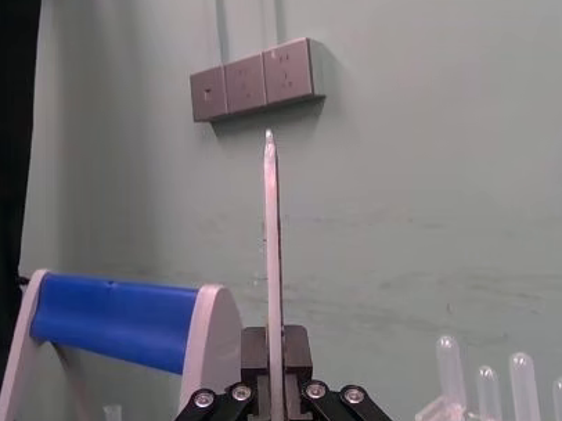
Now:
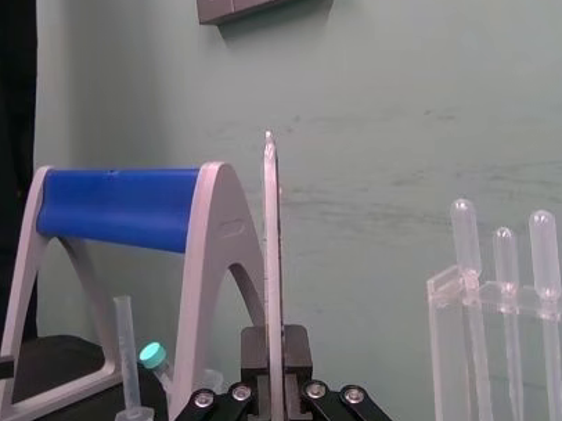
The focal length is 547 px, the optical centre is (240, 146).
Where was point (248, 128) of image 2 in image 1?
[238, 223]
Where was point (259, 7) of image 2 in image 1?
[252, 110]
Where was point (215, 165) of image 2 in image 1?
[213, 289]
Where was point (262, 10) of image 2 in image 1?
[254, 112]
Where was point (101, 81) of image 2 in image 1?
[94, 166]
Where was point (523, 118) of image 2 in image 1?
[502, 232]
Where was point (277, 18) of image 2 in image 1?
[268, 120]
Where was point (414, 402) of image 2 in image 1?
out of view
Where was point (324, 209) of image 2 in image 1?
[312, 309]
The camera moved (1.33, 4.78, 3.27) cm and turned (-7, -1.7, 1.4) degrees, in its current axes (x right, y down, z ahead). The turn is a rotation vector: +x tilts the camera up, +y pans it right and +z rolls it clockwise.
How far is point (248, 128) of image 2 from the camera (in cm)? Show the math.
Same point in image 1: (238, 223)
Lens distortion: small
With the camera's turn undone = (238, 223) rotated by (7, 1.7, -1.4) degrees = (255, 156)
Shift in y = 156 − 128 = 28 px
Pixels from centre = 156 − 146 = 10 px
Depth = (focal length × move down − pixels from centre × move ahead) ÷ shift = (547 × 4.78 − 10 × 3.27) ÷ 28 = (2614.66 − 32.7) ÷ 28 = 2581.96 ÷ 28 = 92.2 cm
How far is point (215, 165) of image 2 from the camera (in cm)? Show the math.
Same point in image 1: (213, 289)
Lens distortion: small
With the camera's turn undone = (213, 289) rotated by (7, 1.7, -1.4) degrees = (232, 220)
Shift in y = 220 − 165 = 55 px
Pixels from centre = 220 − 146 = 74 px
Depth = (focal length × move down − pixels from centre × move ahead) ÷ shift = (547 × 4.78 − 74 × 3.27) ÷ 55 = (2614.66 − 241.98) ÷ 55 = 2372.68 ÷ 55 = 43.1 cm
